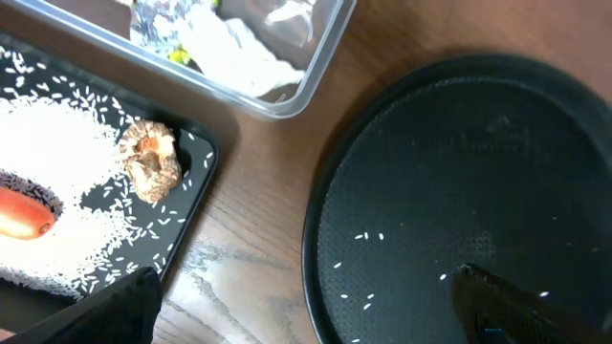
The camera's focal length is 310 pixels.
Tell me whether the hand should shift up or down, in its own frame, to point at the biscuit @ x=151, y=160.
You'd move down.

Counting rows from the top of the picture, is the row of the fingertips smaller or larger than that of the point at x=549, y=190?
The row number is larger for the fingertips.

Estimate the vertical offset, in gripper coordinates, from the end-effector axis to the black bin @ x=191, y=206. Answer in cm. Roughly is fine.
Go 7 cm down.

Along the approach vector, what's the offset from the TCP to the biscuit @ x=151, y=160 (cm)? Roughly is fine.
Something like 15 cm.

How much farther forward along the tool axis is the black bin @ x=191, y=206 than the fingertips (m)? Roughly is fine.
It's 0.15 m.

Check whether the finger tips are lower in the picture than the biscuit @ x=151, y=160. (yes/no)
Yes.

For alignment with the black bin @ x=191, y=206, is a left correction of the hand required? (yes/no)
yes

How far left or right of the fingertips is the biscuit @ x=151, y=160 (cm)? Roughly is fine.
Close to 12 cm to the left.

